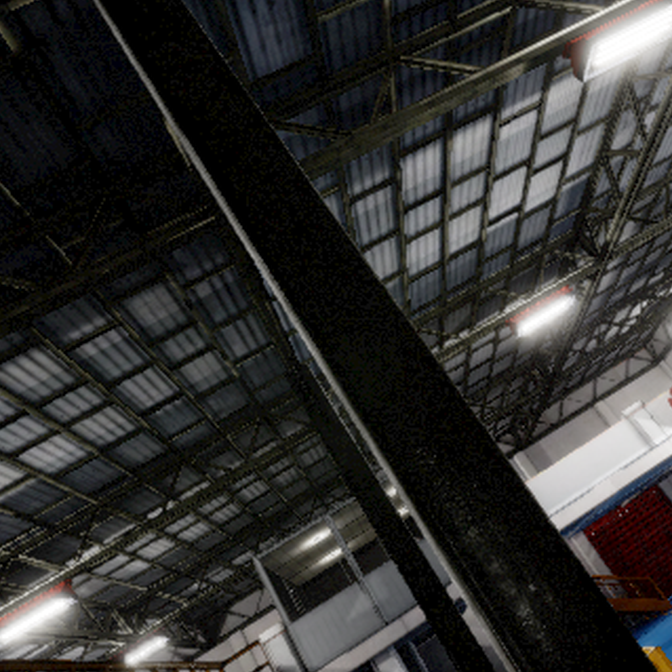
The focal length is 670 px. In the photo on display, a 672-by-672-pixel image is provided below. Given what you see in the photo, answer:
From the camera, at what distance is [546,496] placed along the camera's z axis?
1627cm

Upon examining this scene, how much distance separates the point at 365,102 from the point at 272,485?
12.7m

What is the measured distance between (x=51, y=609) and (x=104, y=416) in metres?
4.65

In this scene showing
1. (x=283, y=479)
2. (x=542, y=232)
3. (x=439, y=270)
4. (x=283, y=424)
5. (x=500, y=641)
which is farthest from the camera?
(x=283, y=479)

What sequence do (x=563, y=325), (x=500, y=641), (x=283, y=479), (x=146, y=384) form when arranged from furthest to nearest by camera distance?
(x=563, y=325) > (x=283, y=479) > (x=146, y=384) > (x=500, y=641)

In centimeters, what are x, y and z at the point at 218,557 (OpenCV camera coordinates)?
(-368, 714, 2204)

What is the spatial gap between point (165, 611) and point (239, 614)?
4.54m

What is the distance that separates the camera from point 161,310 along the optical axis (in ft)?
34.6

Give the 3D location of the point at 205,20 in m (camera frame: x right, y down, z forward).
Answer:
(-1.30, -3.23, 7.11)

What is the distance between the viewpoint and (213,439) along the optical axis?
1474 centimetres

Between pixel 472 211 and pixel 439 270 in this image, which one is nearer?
pixel 472 211

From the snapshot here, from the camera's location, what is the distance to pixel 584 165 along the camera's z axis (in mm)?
13618

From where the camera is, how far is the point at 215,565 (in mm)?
22668

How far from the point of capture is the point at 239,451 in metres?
16.1

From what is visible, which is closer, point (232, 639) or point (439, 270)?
point (439, 270)

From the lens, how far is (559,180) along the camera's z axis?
13.5 metres

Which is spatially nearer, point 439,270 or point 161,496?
point 439,270

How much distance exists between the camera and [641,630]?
2271cm

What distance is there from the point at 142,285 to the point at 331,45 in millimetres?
4186

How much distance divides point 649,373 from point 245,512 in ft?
65.3

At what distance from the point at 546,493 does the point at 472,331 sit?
15.6 ft

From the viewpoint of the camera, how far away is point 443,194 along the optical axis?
38.9 feet

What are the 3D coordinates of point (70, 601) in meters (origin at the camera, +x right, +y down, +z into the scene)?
(-5.18, 5.29, 13.89)
